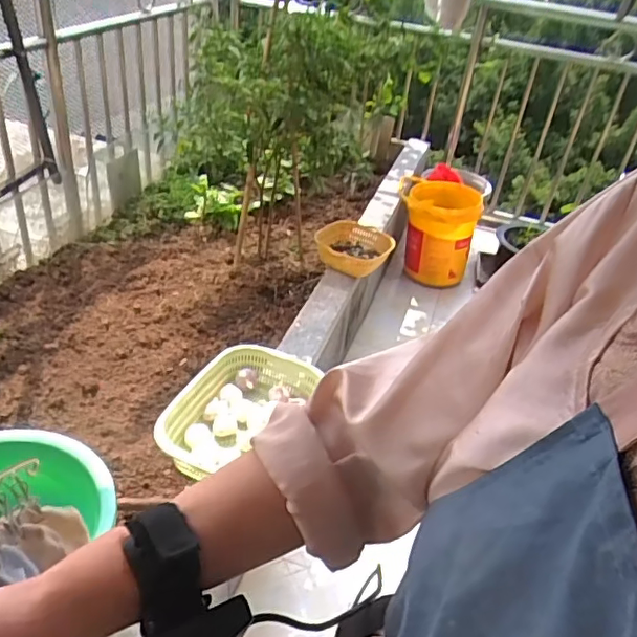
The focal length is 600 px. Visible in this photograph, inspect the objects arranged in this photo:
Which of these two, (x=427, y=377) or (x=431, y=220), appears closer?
(x=427, y=377)

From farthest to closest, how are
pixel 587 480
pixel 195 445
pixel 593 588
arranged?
1. pixel 195 445
2. pixel 587 480
3. pixel 593 588

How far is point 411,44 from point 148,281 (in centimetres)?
131.2

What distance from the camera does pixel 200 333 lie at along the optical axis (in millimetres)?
1670

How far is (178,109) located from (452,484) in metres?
1.427

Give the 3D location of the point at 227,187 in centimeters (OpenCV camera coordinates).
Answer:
(-32.7, -47.4, 215.0)

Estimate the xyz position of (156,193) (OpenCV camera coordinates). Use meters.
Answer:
(-0.610, -0.472, 2.247)

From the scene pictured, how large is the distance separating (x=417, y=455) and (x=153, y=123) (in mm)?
1514

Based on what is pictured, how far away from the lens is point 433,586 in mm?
292

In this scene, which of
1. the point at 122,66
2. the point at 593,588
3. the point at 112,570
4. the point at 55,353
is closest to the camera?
the point at 593,588

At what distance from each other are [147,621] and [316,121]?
172.5 centimetres

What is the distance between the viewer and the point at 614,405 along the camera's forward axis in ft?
0.760

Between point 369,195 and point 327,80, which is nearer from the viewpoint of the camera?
point 327,80

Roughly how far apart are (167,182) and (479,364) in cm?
210.6

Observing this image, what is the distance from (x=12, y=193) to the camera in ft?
5.444

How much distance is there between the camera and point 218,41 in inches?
55.73

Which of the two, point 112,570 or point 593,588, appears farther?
point 112,570

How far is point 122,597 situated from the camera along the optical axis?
12.43 inches

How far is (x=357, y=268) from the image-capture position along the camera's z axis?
1698 millimetres

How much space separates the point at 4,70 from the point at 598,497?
5.900 feet

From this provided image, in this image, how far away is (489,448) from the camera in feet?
0.932

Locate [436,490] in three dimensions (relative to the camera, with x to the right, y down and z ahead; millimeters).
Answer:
(65, 95, 329)

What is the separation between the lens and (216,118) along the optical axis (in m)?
1.500
